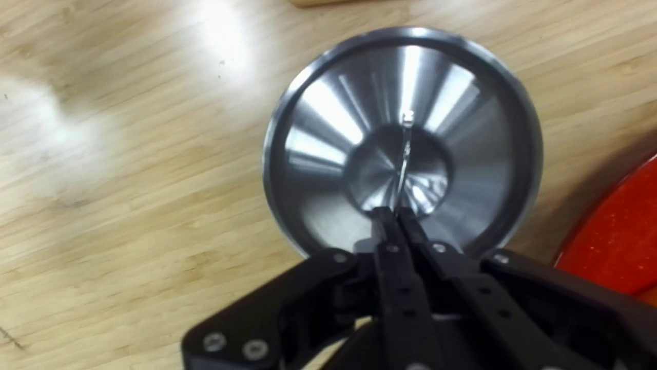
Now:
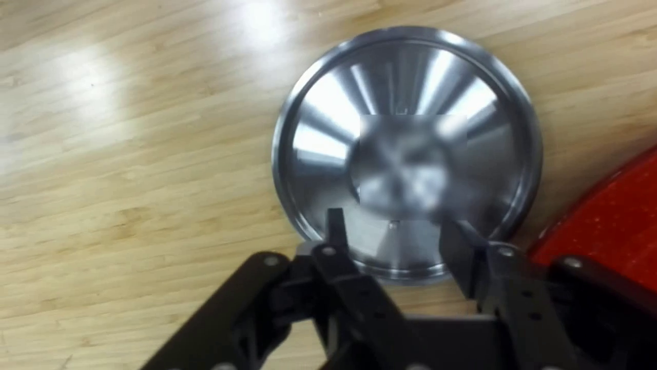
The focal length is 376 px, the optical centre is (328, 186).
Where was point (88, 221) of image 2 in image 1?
[158, 270]
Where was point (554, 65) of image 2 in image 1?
[563, 94]
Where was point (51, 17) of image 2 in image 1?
[116, 94]
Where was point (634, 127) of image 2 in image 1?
[630, 136]
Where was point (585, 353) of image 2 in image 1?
on the gripper
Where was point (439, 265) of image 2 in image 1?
hidden
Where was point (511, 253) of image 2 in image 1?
on the gripper
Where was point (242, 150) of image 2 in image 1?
hidden
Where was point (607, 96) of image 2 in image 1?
[607, 114]
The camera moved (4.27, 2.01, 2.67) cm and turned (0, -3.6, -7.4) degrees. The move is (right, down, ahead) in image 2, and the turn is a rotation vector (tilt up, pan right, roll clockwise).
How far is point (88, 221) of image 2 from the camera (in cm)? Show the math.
Match in image 1: (158, 270)
Lens distortion: small
Corrected for the turn = (158, 270) rotated by (0, 3.6, 7.4) degrees = (177, 247)
Parallax in x = 177 − 88 = 89 px
Pixels from centre = 177 − 328 = -151 px
Depth = (focal length × move right − pixels from centre × move ahead) / parallax = (376 × 4.27 − (-151) × 2.67) / 89 = (1605.52 − (-403.17)) / 89 = 2008.69 / 89 = 22.6 cm
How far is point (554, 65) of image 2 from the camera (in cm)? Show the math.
Match in image 1: (563, 94)
Lens distortion: small
Corrected for the turn = (563, 94) rotated by (0, 3.6, 7.4) degrees = (608, 124)
Parallax in y = 124 − 65 = 59 px
Pixels from centre = 124 − 186 = -62 px
Depth = (focal length × move down − pixels from centre × move ahead) / parallax = (376 × 2.01 − (-62) × 2.67) / 59 = (755.76 − (-165.54)) / 59 = 921.3 / 59 = 15.6 cm
